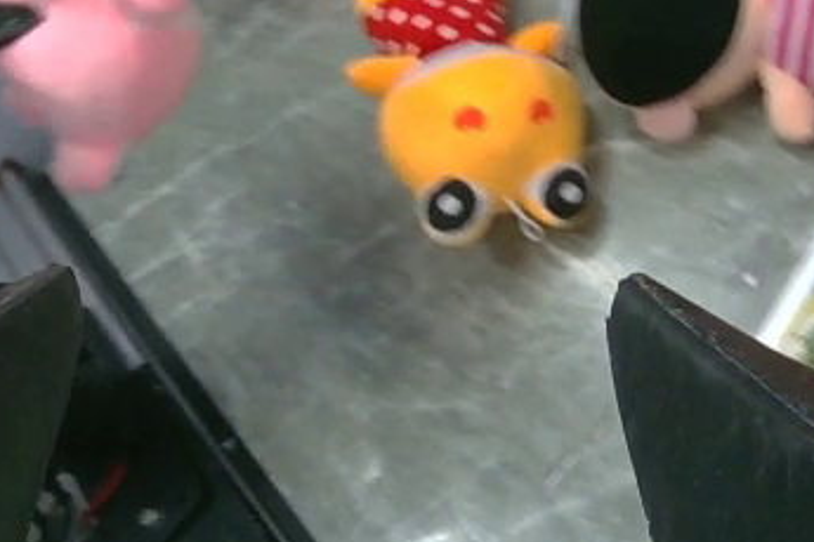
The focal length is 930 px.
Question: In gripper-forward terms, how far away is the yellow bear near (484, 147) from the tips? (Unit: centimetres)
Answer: About 24.1 cm.

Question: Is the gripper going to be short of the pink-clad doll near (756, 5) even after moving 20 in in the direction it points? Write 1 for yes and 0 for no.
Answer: 0

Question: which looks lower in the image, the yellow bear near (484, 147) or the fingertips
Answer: The fingertips.

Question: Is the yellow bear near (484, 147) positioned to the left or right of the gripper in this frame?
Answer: Right.

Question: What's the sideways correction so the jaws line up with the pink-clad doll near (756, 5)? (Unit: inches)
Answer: Right by 7.5 in.

